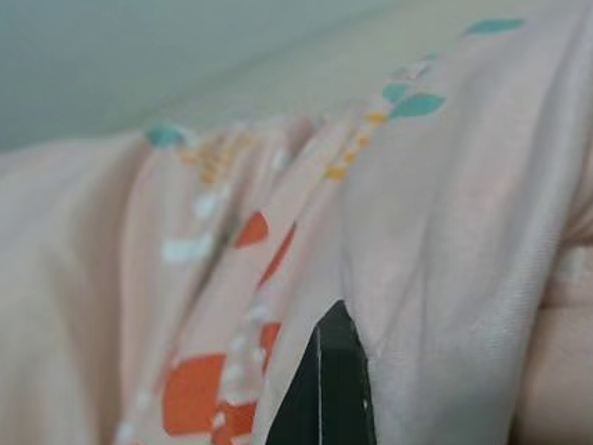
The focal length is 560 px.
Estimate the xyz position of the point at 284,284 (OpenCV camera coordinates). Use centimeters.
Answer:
(-0.3, 1.6, 14.2)

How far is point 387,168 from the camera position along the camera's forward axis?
0.127 m

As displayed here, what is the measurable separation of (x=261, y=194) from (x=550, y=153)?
0.496 feet

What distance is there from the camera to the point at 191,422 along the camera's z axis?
140mm

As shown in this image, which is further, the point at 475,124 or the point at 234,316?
the point at 234,316

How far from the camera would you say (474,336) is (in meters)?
0.074

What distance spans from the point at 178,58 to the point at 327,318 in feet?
2.865

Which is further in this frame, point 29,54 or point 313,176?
point 29,54

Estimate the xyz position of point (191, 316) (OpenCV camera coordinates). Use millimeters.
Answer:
(-32, 29, 174)

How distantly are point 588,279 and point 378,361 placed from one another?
37 mm

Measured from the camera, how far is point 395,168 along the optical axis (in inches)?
4.82

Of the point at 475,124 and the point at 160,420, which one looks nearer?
the point at 475,124

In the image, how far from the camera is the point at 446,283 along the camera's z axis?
8.1cm

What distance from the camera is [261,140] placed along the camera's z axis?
25.3 cm

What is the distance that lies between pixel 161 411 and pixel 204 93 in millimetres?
830

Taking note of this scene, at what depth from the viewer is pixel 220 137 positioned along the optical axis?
0.877 ft

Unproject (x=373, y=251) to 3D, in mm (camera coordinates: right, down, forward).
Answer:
(14, 5, 102)

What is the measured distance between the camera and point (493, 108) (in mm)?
99

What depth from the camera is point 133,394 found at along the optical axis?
16.4 centimetres

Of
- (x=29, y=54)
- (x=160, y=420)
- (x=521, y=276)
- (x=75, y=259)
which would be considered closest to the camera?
(x=521, y=276)

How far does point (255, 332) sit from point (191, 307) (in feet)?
0.162

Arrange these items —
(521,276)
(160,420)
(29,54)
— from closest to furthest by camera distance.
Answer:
(521,276)
(160,420)
(29,54)
